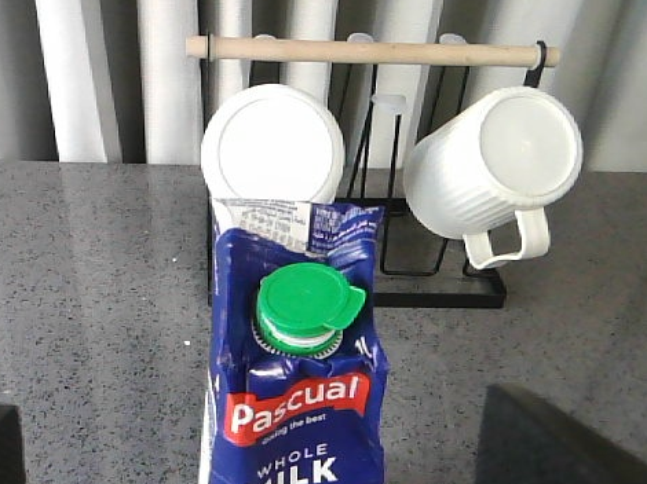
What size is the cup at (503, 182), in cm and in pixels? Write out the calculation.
Physical size ≈ 11.1 cm
Endpoints: (433, 231), (577, 131)
Size in pixels = √((577 - 433)² + (231 - 131)²) = 175 px
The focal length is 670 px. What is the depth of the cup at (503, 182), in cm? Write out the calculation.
Distance = focal length · physical size / size in pixels = 670 · 11.1 / 175 = 42.5 cm
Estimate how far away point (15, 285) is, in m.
0.50
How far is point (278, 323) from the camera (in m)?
0.21
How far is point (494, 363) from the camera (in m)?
0.47
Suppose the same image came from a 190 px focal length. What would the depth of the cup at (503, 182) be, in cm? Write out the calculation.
Distance = focal length · physical size / size in pixels = 190 · 11.1 / 175 = 12.1 cm
